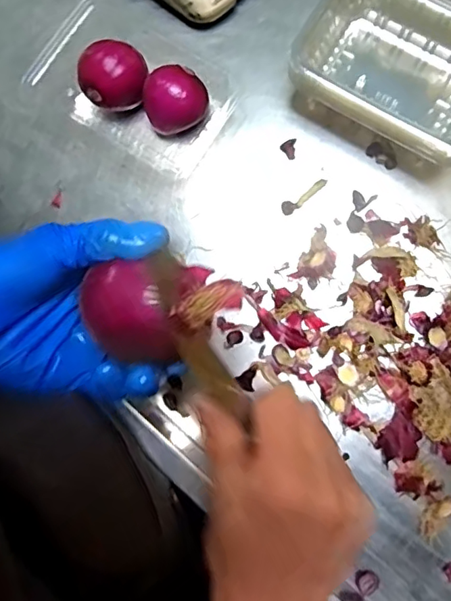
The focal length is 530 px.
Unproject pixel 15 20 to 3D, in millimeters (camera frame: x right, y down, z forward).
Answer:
(-226, -303, 550)

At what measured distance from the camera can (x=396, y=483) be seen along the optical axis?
478 millimetres

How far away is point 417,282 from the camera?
1.577 ft

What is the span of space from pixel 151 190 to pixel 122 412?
20.3 cm

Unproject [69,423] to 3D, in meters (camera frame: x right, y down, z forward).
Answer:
(-0.103, 0.078, 0.394)

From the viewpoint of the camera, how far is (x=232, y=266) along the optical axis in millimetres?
505

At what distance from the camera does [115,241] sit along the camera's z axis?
0.885 feet

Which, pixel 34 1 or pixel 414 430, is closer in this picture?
pixel 414 430

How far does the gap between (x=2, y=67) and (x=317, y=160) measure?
345mm

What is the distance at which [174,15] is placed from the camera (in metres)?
0.530

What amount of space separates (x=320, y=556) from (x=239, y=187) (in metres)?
0.332

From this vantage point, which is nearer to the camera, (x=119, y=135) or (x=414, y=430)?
(x=414, y=430)

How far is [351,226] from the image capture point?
0.489 m

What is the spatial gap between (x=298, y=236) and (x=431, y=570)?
1.002 feet

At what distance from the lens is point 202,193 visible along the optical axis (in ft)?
1.692

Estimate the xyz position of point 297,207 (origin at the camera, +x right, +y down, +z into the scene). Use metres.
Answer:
(0.070, -0.091, 0.495)

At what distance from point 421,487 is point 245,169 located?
323mm

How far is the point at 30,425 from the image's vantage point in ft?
1.231

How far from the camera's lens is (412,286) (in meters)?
0.480

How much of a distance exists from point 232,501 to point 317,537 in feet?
0.142

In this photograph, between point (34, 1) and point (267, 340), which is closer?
point (267, 340)
